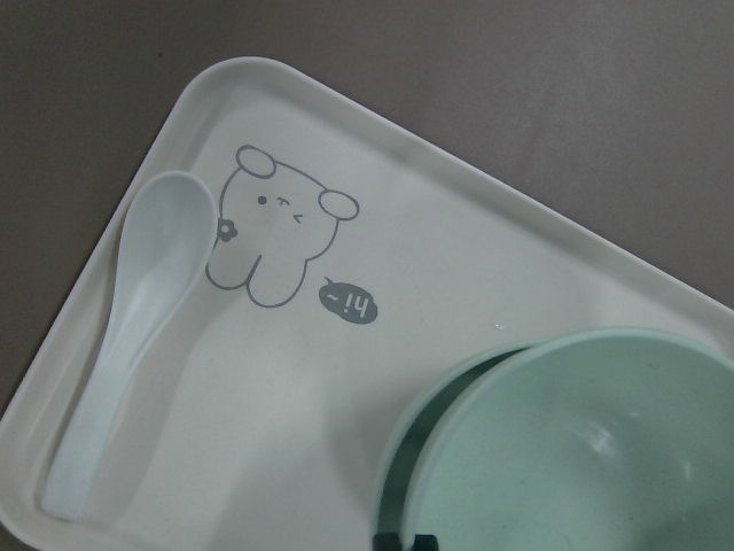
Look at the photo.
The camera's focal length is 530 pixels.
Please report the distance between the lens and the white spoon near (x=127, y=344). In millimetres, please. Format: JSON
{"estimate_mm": 215}
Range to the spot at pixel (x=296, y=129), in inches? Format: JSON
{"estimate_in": 9.3}
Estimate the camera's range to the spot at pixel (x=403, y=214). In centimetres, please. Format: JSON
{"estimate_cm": 24.4}
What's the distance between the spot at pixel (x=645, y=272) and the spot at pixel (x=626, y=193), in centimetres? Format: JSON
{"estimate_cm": 4.0}
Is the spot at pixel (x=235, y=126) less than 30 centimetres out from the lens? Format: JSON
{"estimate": true}
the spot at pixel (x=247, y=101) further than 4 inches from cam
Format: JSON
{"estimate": true}
